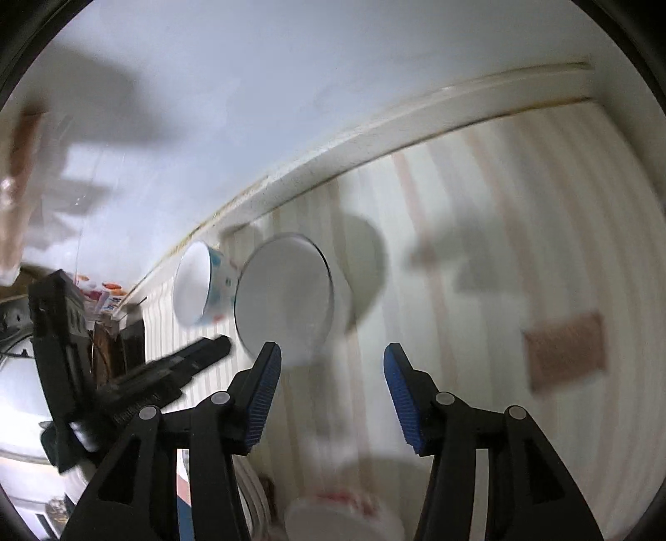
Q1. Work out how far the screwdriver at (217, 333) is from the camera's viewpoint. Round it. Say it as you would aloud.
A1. Not in the image

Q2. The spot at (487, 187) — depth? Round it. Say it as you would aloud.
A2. Seven inches

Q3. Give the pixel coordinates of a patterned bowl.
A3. (200, 283)

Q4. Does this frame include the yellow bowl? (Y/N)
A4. N

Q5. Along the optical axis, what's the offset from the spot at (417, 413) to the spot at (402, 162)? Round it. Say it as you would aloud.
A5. Six inches

